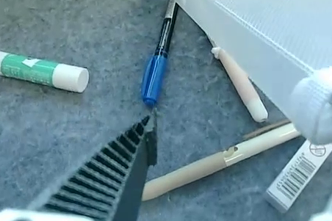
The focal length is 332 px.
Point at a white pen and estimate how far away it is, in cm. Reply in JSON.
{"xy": [239, 84], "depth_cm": 25.5}
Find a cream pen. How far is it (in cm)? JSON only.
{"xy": [224, 159], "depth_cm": 22.5}
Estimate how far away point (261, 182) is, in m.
0.22
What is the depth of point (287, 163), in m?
0.23
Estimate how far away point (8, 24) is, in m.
0.33
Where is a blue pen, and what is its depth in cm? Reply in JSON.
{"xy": [155, 71], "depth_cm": 26.7}
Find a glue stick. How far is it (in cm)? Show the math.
Position in the image: (39, 71)
Endpoints: (35, 83), (41, 59)
Size in the image = sqrt((41 - 35)^2 + (83 - 59)^2) = 25 px
Actual size: about 2.0 cm
Depth = focal length * actual size / size in the image = 332 * 2.0 / 25 = 26.6 cm
